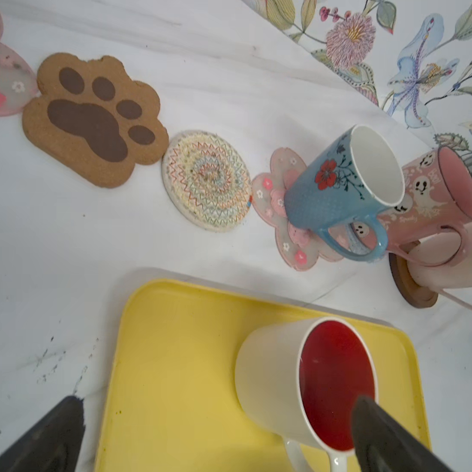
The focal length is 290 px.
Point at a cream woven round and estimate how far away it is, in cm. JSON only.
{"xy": [206, 181], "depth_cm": 29.4}
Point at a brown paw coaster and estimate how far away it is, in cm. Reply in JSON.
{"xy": [94, 121], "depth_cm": 25.2}
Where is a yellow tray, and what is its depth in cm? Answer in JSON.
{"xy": [166, 356], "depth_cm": 22.9}
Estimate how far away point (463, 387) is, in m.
0.440
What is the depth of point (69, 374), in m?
0.196
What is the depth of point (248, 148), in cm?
34.9
